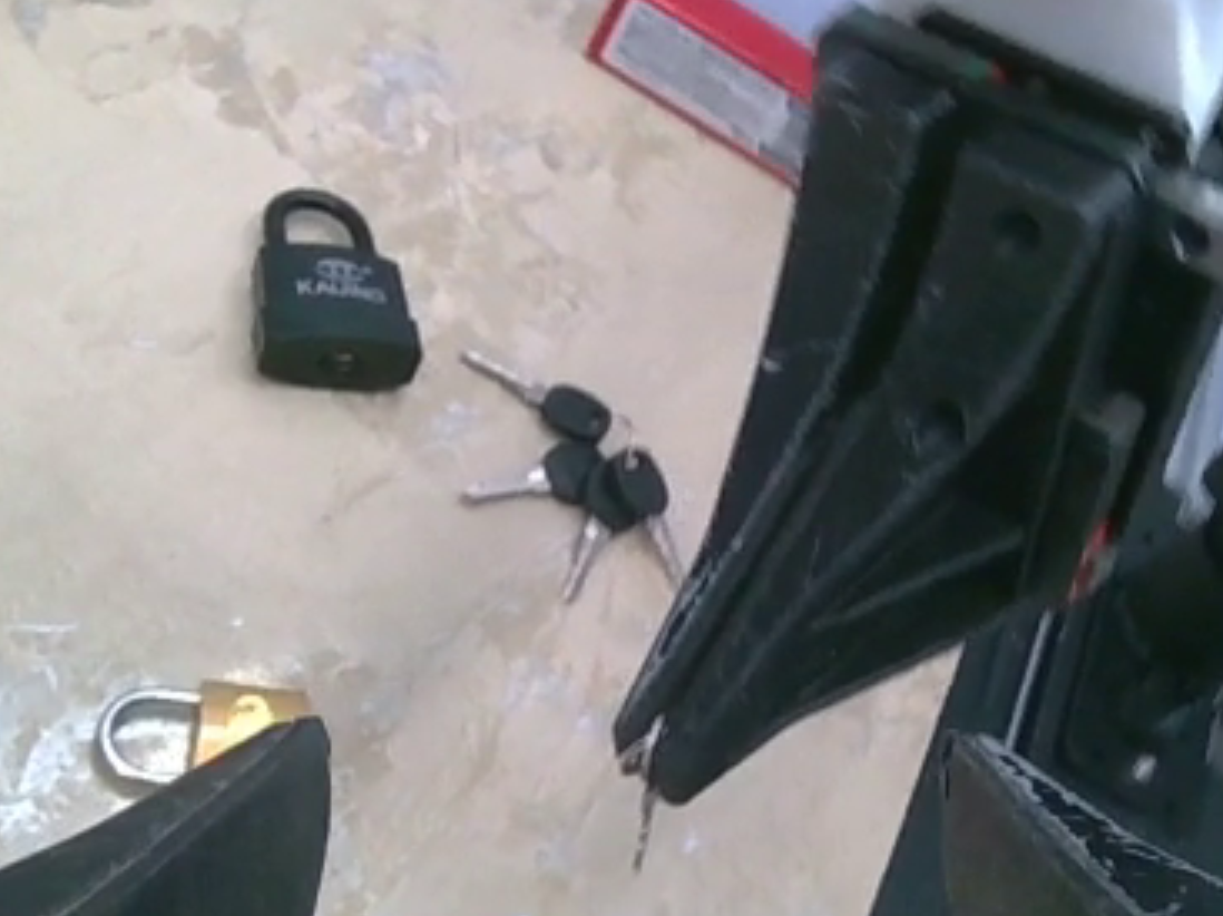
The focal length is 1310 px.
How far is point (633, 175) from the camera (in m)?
0.62
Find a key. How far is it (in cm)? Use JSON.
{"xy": [579, 416], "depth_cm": 51.5}
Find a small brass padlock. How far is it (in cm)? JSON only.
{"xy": [228, 710], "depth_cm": 38.6}
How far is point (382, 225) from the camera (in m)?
0.53
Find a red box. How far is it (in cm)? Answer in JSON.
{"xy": [673, 38], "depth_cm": 63.3}
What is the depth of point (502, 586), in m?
0.47
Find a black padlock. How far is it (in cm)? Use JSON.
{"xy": [332, 309], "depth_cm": 45.9}
